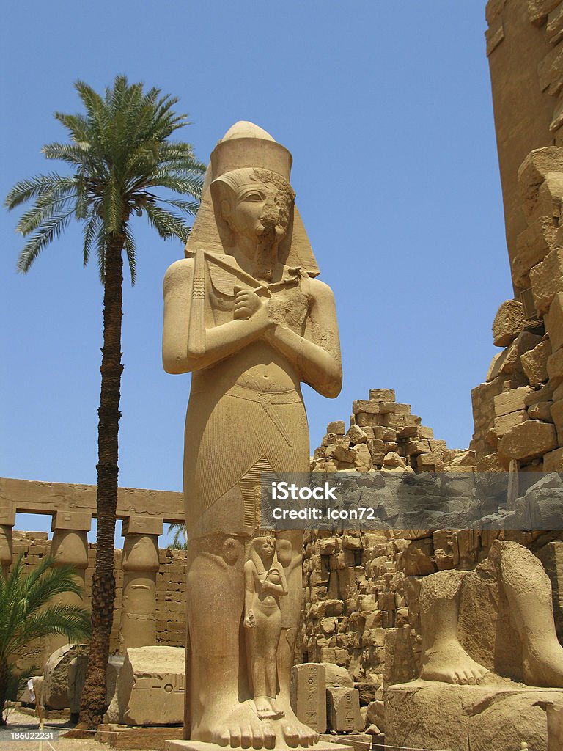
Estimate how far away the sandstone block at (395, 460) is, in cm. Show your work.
Edges: (383, 464), (407, 464)
Real span ≈ 37.9 cm
Span in the image = 407 - 383 = 24 px
Focal length ≈ 820 px
Distance = focal length · real span / span in the image = 820 · 37.9 / 24 = 1294.9 cm
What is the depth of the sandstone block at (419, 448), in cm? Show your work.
Edges: (405, 450), (430, 446)
Real span ≈ 41.1 cm
Span in the image = √((430 - 405)² + (450 - 446)²) = 25 px
Distance = focal length · real span / span in the image = 820 · 41.1 / 25 = 1348.1 cm
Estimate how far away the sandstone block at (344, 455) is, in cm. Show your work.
Edges: (333, 451), (355, 459)
Real span ≈ 37.2 cm
Span in the image = √((355 - 333)² + (459 - 451)²) = 23 px
Distance = focal length · real span / span in the image = 820 · 37.2 / 23 = 1326.3 cm
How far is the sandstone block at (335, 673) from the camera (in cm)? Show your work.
Edges: (321, 664), (353, 686)
Real span ≈ 44.5 cm
Span in the image = √((353 - 321)² + (686 - 664)²) = 39 px
Distance = focal length · real span / span in the image = 820 · 44.5 / 39 = 935.6 cm
